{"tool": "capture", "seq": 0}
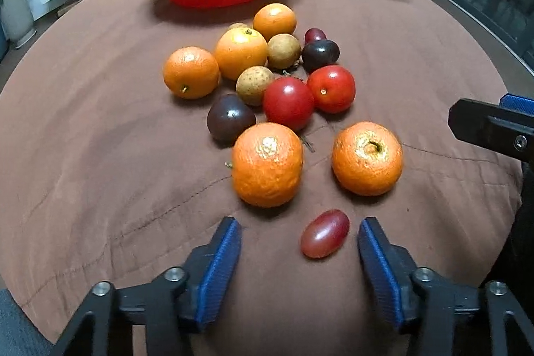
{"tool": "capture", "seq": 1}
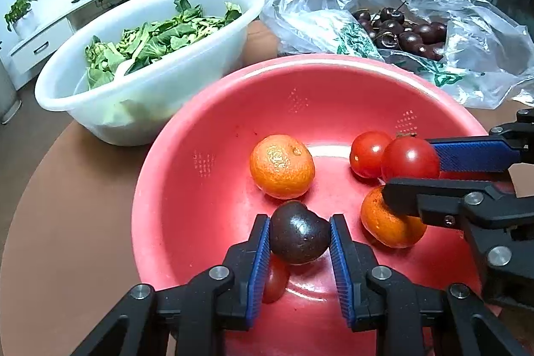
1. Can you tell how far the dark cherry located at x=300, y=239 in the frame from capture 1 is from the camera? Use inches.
Depth: 4.2 inches.
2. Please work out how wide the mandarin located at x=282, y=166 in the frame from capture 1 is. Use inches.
The mandarin located at x=282, y=166 in the frame from capture 1: about 1.5 inches.
